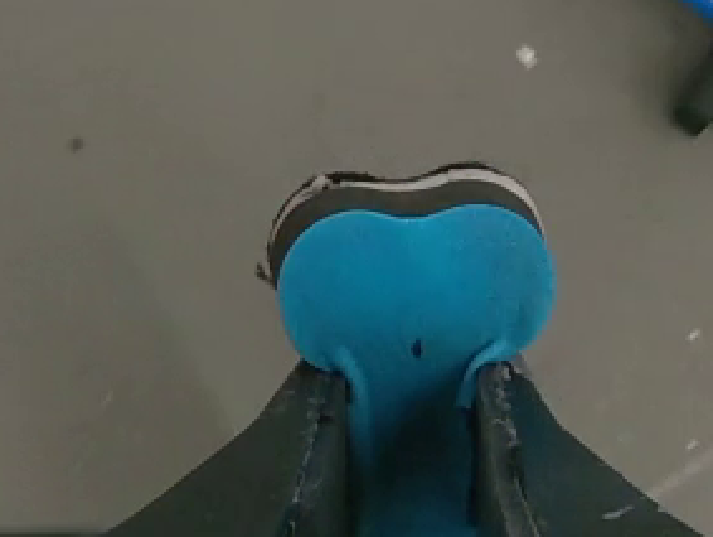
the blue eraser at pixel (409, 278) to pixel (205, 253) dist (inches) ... 5
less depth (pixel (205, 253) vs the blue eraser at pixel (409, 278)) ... blue eraser at pixel (409, 278)
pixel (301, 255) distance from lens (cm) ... 13
